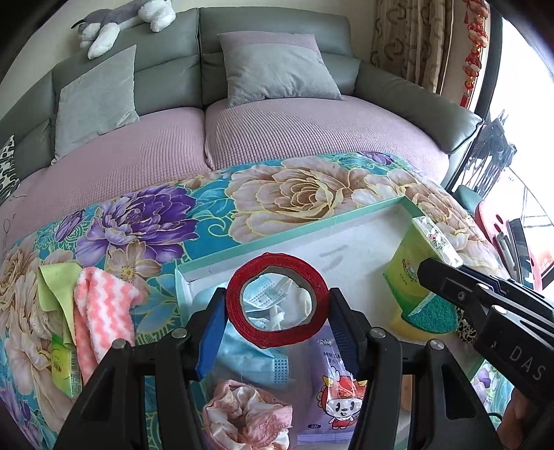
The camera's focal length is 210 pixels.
How far is the bench at (145,221) away from the spot at pixel (330,65)? Measure in meters. Reply in plain English. approx 1.001 meters
Okay, the pink cloth at (100,311) versus the bench at (145,221): which one's closer to the camera? Reply in plain English. Going with the pink cloth.
Is the red tape roll at (277,301) at a shallower depth than the spot at pixel (330,65)? Write 1 for yes and 0 for no. 1
Tell me which of the spot at pixel (112,247) and the spot at pixel (202,329) sits nearer to the lens. Reply in plain English. Should be the spot at pixel (202,329).
Does the camera see the spot at pixel (354,83) at a greater distance than the spot at pixel (133,190)? Write 1 for yes and 0 for no. 1
